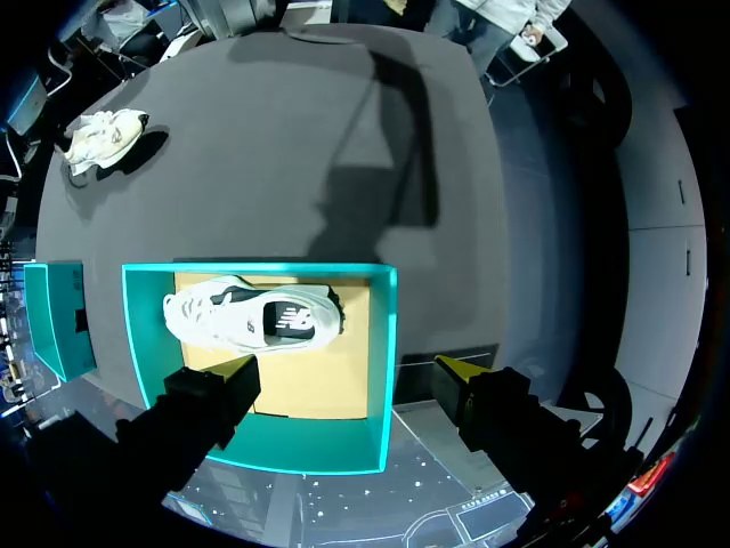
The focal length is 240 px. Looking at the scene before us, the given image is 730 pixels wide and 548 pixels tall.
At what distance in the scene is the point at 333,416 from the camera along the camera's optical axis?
388mm

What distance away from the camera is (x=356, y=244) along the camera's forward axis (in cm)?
38.7

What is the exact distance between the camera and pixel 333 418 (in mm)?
388

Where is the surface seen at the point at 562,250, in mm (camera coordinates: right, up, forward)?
(1461, 161, 1244)

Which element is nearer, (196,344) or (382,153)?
(196,344)

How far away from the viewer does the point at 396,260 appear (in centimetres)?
39.4

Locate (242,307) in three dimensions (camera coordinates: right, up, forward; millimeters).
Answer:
(-143, -43, 275)

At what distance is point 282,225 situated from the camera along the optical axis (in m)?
0.375

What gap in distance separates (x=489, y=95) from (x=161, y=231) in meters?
1.967

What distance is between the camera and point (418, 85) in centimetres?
38.5

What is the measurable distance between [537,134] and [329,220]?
1.917 metres

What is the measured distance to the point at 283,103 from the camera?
363mm

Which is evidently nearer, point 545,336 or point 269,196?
point 269,196

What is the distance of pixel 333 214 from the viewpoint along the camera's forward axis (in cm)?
38.2

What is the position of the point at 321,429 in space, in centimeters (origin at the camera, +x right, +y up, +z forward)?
(-6.3, -27.4, 35.7)

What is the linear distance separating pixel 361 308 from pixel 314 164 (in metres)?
0.253

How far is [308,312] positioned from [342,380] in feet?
0.489

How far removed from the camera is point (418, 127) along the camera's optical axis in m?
0.389

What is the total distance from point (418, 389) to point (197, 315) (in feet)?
1.293

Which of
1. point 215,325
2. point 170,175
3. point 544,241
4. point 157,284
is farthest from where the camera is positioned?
point 544,241

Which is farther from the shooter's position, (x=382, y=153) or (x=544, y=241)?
(x=544, y=241)

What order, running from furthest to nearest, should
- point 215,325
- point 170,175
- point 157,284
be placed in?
point 170,175
point 157,284
point 215,325

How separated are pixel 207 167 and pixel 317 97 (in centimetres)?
24.7
